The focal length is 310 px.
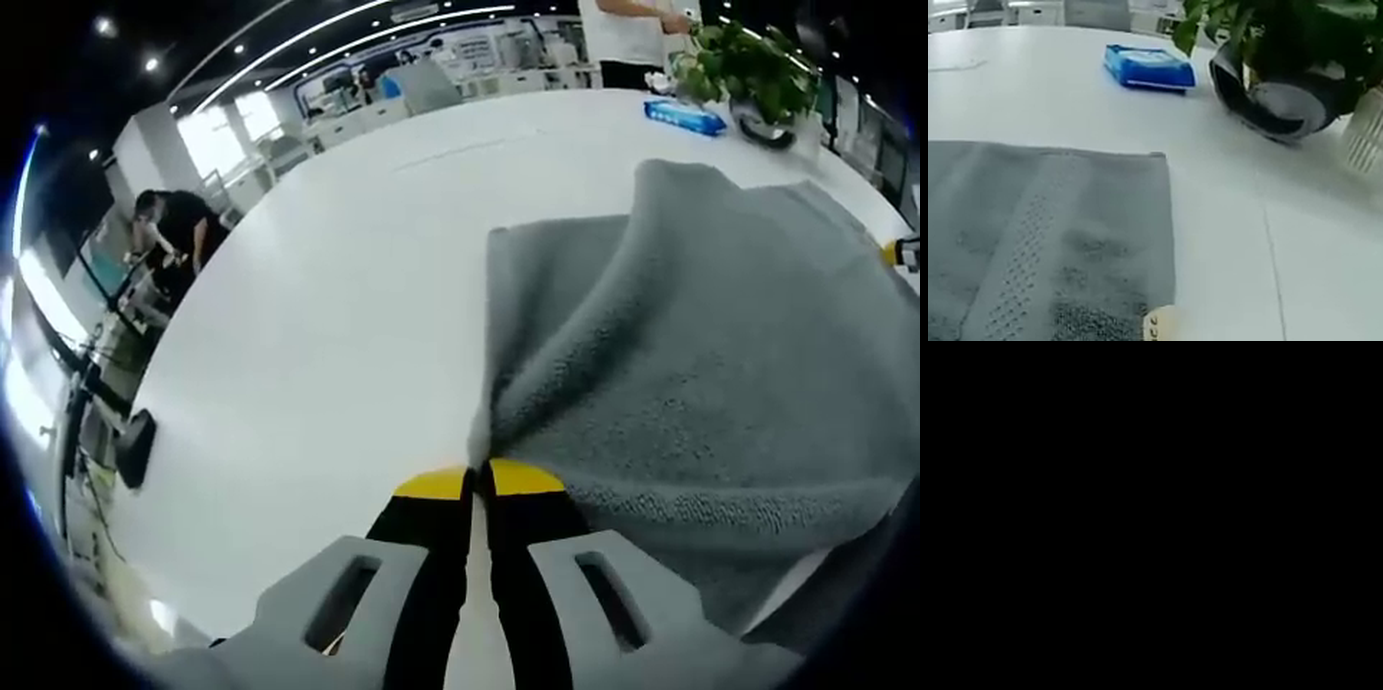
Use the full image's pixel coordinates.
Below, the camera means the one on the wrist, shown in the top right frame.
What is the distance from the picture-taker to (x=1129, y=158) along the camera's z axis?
0.237 metres

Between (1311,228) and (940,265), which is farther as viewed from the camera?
(1311,228)

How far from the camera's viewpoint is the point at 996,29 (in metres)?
0.951

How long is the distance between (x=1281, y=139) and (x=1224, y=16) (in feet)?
0.569

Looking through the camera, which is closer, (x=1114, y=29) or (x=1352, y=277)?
(x=1352, y=277)

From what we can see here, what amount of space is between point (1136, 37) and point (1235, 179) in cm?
79.4

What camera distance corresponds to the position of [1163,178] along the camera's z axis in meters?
0.224

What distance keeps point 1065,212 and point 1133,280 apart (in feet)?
0.199

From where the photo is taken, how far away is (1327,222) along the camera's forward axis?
0.802 feet

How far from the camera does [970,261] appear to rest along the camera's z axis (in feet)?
0.444

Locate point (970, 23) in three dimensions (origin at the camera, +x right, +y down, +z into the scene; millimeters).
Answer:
(-1620, -1485, 2309)

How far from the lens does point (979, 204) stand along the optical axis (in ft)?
0.561

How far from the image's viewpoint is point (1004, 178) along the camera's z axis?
0.644 feet

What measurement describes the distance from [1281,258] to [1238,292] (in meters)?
0.051

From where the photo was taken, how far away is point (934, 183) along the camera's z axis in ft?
0.599

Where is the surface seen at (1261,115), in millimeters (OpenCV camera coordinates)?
(133, -76, 386)

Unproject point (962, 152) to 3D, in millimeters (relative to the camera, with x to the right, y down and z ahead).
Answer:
(-150, -24, 218)

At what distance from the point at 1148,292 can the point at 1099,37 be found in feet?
2.712

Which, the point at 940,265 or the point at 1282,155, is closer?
the point at 940,265

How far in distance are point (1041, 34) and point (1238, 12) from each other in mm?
684

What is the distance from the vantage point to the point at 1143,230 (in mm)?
173

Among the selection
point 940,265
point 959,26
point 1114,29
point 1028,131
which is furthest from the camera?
point 959,26

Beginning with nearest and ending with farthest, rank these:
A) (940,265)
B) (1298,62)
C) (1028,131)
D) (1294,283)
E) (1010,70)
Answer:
(940,265), (1294,283), (1028,131), (1298,62), (1010,70)
